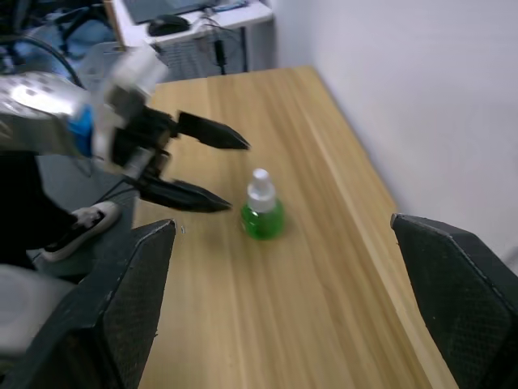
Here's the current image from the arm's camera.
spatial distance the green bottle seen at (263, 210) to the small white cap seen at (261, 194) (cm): 2
